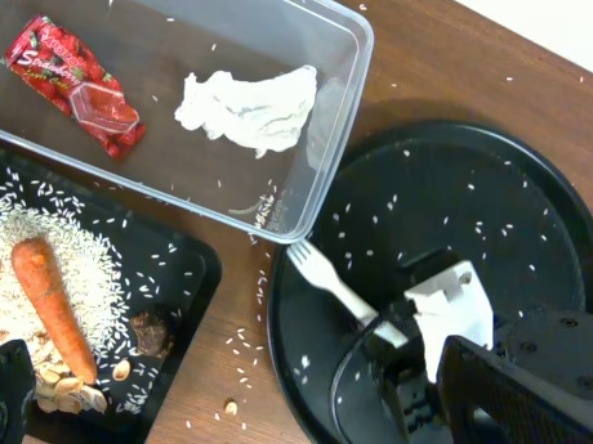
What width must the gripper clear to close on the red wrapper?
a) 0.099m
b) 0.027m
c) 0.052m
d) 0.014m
c)
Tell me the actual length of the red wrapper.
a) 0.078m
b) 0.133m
b)
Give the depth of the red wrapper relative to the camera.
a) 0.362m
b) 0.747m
a)
